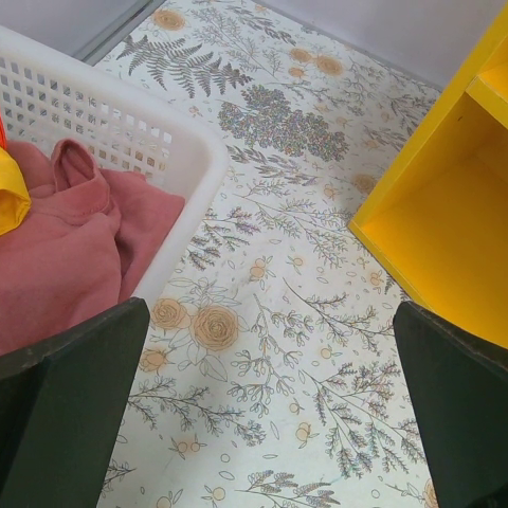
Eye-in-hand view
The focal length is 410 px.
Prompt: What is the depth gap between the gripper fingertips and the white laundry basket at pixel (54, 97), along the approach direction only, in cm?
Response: Looks like 20.8 cm.

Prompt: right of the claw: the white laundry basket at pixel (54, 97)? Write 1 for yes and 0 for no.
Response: 0

